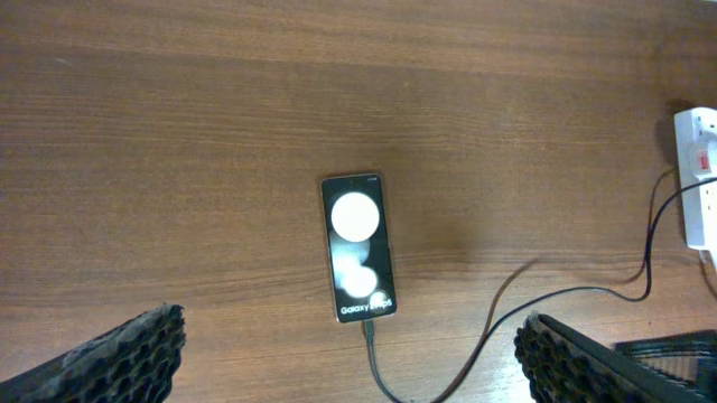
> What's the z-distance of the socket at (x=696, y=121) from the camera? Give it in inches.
20.8
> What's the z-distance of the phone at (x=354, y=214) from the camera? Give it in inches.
16.6
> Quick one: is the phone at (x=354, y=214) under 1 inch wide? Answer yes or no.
No.
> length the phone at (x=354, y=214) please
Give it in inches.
6.5
